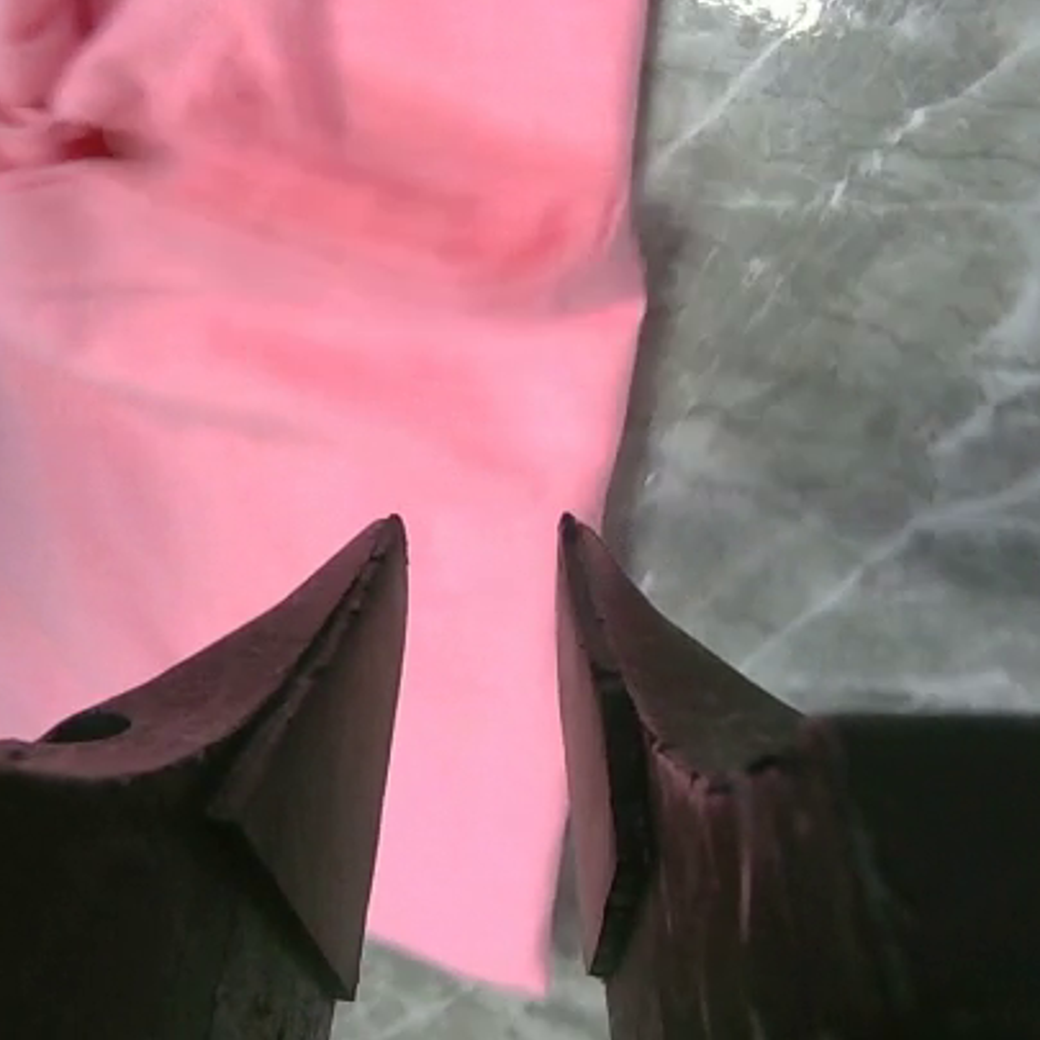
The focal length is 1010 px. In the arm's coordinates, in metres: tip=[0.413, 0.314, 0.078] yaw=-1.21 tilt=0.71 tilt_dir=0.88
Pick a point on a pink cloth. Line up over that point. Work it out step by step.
Pink cloth: pixel (199, 132)
Spot straight below the gripper: (584, 458)
Offset right in the image ≈ -0.079 m
Offset up in the image ≈ 0.060 m
Image right, in the arm's axes = (cos(yaw), sin(yaw)) = (cos(-1.21), sin(-1.21)) = (0.353, -0.936)
Image up, in the arm's axes = (-sin(yaw), cos(yaw)) = (0.936, 0.353)
Move = offset right * image right + offset up * image up = -0.079 * (0.353, -0.936) + 0.060 * (0.936, 0.353) = (0.028, 0.095) m
Target = tip + move = (0.413, 0.314) + (0.028, 0.095) = (0.441, 0.409) m
Distance to move = sqrt(0.028^2 + 0.095^2) = 0.099 m
Lined up before moving (within 0.02 m)? 0.099 >= 0.02, so no
